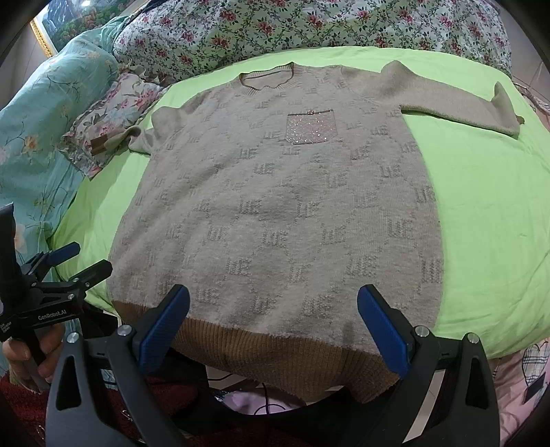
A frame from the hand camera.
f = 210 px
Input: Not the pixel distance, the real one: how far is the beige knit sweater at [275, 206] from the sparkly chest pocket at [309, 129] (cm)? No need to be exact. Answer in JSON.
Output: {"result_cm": 15}
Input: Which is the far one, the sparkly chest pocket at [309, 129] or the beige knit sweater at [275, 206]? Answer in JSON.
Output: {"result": "sparkly chest pocket"}
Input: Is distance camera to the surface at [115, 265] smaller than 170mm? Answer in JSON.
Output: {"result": false}
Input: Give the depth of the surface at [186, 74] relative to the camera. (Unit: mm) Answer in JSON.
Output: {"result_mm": 571}
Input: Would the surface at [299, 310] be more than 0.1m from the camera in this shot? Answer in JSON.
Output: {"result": true}
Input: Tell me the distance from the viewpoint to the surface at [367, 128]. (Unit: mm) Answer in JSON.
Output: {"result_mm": 248}
